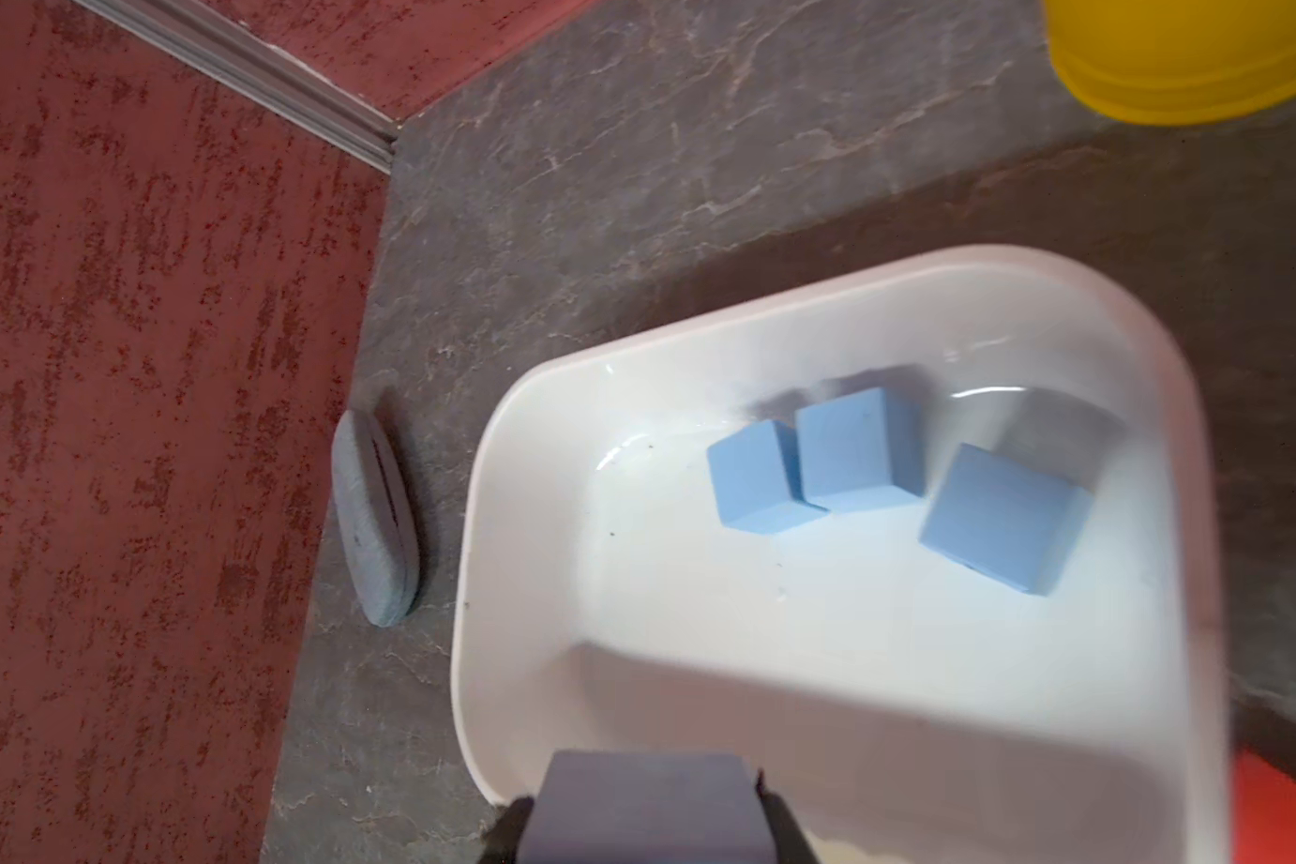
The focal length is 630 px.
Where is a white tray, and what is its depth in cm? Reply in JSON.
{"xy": [986, 736], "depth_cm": 18.8}
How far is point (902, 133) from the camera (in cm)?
23.9
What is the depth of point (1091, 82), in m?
0.187
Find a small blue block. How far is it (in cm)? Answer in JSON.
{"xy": [1004, 522], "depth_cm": 16.7}
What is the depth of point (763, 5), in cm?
29.6
